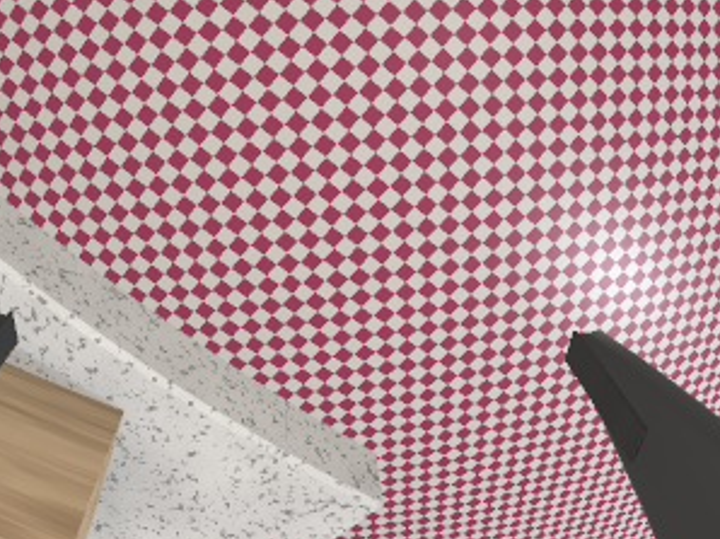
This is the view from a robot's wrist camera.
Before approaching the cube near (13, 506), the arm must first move 2.6 in left and 1.9 in down.
